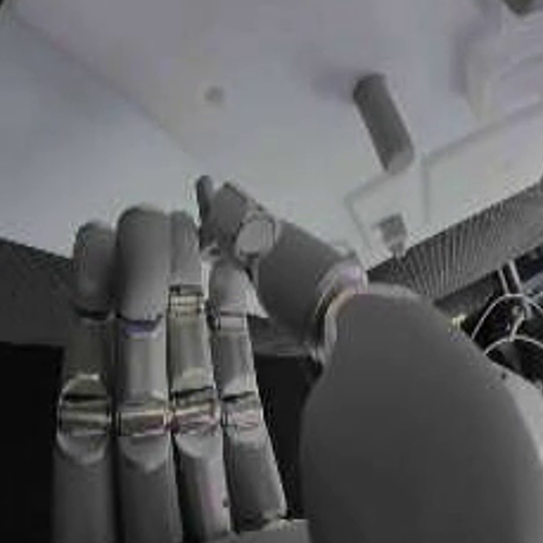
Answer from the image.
Operator: I'd like the distance from the camera to the peg at 380,117. (Unit: mm) Format: JSON
Robot: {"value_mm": 133}
Operator: What margin of depth does the spot at 330,183 have over the spot at 262,84, in mm? Format: JSON
Robot: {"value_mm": 88}
Operator: Out of the spot at 202,22 and the spot at 262,340, which is closer in? Format: JSON
Robot: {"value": "spot at 202,22"}
Operator: Can you estimate how far the peg at 380,117 is from the spot at 262,84, in mm? Format: JSON
Robot: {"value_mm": 53}
Operator: Let me know the depth of the spot at 179,105. (Unit: mm) Format: JSON
Robot: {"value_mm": 130}
